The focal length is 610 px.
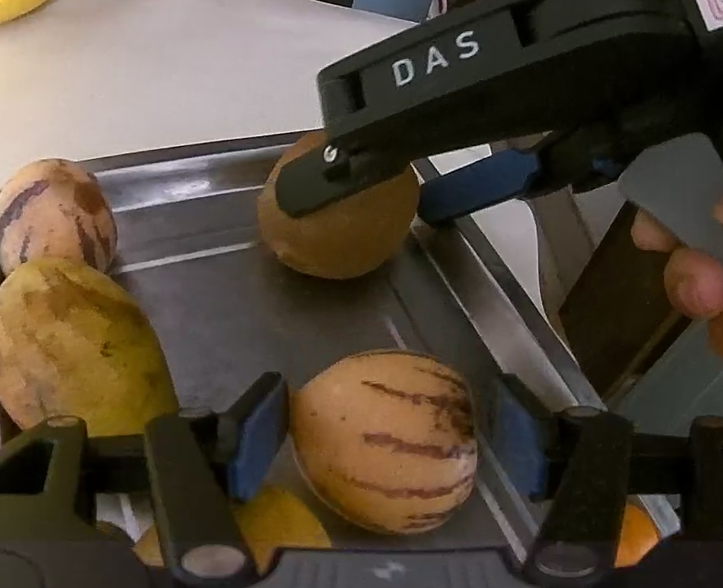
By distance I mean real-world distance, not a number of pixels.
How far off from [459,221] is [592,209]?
0.996 metres

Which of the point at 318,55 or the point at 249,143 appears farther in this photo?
the point at 318,55

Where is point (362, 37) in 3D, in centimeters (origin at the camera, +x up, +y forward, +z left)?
(18.2, 40.4, 0.0)

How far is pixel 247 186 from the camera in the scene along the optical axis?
259 mm

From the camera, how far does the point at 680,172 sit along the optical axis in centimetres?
13.7

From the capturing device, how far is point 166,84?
1.016 feet

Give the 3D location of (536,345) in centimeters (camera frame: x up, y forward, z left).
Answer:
(-1.9, 21.2, -6.3)

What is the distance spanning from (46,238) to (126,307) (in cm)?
4.6

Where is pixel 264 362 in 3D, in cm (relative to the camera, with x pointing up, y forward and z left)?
(-2.3, 20.4, 3.3)

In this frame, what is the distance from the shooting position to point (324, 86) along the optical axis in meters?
0.132

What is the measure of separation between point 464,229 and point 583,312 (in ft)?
2.950

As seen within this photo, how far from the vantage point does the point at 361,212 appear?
0.685 feet

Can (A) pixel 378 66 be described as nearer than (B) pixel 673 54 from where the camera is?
No

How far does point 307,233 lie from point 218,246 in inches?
1.72

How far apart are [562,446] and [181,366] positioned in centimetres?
13.5

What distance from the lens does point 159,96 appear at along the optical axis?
301 mm

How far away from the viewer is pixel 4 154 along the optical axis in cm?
24.2

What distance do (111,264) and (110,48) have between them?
182 mm

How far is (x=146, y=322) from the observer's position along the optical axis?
0.165 meters

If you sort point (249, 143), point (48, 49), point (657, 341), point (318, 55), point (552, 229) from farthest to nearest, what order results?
point (552, 229) → point (657, 341) → point (318, 55) → point (48, 49) → point (249, 143)

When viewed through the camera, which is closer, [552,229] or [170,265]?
[170,265]

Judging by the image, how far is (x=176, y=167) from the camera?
246mm

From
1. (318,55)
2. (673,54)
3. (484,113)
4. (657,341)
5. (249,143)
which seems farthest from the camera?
(657,341)
